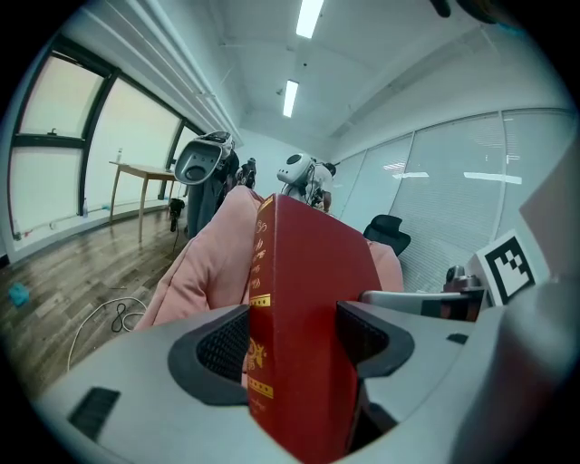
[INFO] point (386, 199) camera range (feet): 4.8
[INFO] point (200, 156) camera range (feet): 3.0
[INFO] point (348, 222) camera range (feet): 6.9
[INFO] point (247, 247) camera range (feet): 1.1
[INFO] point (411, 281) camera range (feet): 3.0
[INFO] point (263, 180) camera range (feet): 12.5
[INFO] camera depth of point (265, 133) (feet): 11.5
